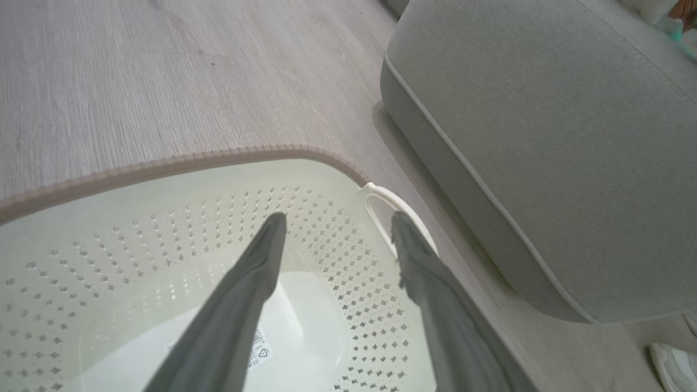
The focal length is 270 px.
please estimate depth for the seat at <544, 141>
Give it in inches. 13.2
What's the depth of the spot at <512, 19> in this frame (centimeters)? 33.6
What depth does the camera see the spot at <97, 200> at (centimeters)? 16.6
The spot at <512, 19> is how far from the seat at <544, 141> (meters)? 0.166
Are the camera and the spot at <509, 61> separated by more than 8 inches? yes
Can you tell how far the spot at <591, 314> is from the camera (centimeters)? 34.6
